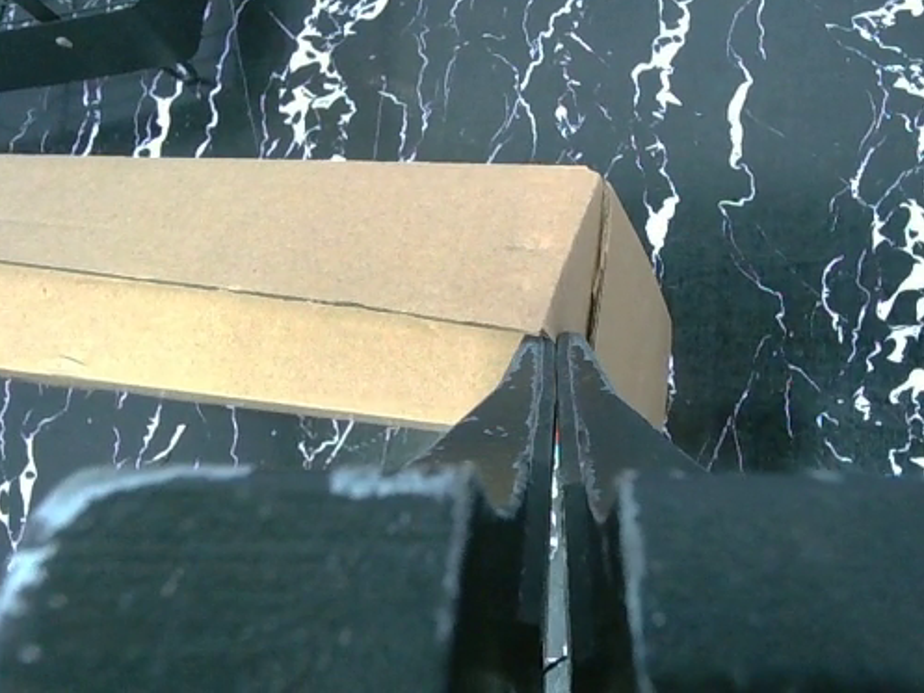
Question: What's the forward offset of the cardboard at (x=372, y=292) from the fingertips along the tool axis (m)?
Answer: Approx. 0.029 metres

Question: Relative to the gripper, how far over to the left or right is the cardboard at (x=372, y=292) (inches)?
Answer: 1.8 inches left

